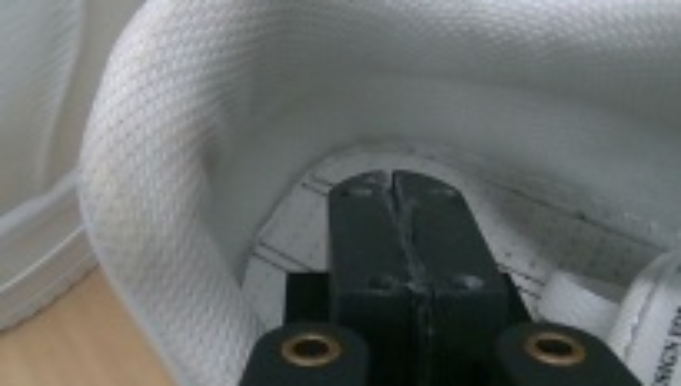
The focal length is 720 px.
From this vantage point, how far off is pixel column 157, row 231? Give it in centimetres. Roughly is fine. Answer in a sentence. The depth of pixel column 157, row 231 is 10 centimetres.
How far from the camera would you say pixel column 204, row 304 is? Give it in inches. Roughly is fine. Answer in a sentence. Pixel column 204, row 304 has a depth from the camera of 4 inches.
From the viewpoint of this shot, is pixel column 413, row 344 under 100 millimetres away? yes
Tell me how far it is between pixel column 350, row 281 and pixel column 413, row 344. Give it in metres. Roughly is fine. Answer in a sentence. In the real scene, pixel column 350, row 281 and pixel column 413, row 344 are separated by 0.01 metres, point to point.
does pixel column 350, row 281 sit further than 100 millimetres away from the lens no
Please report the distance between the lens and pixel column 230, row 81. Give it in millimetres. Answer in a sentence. Pixel column 230, row 81 appears at a camera distance of 105 millimetres.
